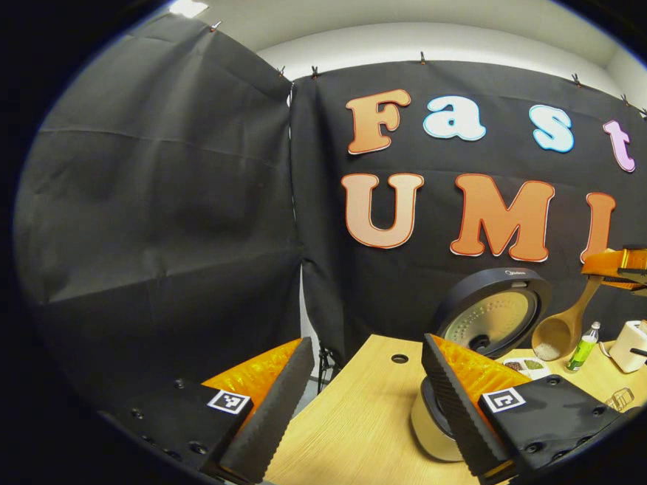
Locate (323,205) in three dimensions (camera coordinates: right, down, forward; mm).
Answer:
(-4, -181, 1010)

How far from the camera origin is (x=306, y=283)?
1087mm

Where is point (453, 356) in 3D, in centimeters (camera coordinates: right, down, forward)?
(6.8, 7.3, 10.1)

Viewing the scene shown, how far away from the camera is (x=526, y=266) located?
586 mm

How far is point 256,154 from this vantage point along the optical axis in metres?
0.835

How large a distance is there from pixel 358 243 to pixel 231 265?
499 mm

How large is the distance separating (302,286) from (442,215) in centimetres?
71.2

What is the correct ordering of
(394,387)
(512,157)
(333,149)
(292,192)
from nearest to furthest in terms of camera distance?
1. (394,387)
2. (512,157)
3. (333,149)
4. (292,192)

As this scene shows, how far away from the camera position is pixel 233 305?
73.3 centimetres

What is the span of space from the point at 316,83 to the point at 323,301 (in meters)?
1.242

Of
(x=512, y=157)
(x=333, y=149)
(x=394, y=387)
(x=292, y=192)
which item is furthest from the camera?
(x=292, y=192)

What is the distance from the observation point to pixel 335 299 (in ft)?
3.569

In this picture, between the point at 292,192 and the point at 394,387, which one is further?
the point at 292,192

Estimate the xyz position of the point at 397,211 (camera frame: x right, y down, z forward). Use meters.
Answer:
(0.268, -0.129, 0.821)

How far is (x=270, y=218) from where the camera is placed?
0.922 metres

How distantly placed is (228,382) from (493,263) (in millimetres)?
842

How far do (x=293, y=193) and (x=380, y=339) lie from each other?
0.800m

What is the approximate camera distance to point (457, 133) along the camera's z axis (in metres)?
0.677

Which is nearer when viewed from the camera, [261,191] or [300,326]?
[261,191]

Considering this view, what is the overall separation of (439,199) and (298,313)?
2.792 feet

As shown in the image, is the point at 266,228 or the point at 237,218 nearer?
the point at 237,218

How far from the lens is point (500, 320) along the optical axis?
0.318 m

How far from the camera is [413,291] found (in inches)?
32.73
